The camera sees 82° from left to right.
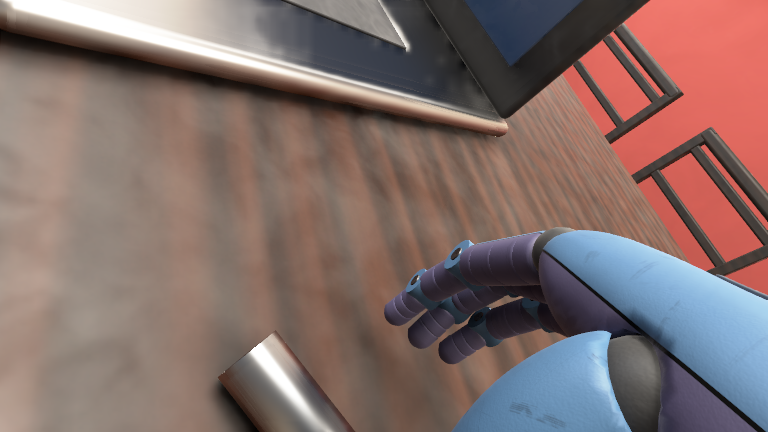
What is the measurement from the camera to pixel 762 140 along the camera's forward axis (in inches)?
82.30

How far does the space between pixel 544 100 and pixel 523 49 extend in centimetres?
40.1

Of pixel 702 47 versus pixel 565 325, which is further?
pixel 702 47

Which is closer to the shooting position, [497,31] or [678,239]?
[497,31]

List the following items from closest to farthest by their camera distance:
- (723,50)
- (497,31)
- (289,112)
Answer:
(289,112) → (497,31) → (723,50)

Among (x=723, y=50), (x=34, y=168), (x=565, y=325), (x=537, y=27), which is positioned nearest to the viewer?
(x=565, y=325)

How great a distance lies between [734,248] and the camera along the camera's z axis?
211.0 centimetres

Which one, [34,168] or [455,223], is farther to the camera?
[455,223]

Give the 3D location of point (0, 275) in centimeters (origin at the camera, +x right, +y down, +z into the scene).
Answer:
(-13.1, 2.0, 15.1)

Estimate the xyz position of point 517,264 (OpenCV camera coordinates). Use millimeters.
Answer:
(43, 16, 142)

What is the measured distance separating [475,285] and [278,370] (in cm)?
8.5

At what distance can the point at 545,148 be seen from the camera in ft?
2.241

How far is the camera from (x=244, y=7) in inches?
11.72

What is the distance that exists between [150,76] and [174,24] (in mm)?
31

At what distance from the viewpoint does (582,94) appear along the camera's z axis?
2776 millimetres

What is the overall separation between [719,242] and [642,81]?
0.979 m

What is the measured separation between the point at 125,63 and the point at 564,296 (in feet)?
0.809

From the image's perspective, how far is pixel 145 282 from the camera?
0.181m

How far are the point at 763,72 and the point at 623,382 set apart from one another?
2.817 metres

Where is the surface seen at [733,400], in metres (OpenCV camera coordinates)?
(0.048, 0.025, 0.060)

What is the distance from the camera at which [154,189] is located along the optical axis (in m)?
0.206

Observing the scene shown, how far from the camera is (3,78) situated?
0.619 feet

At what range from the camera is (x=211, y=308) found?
0.193 m
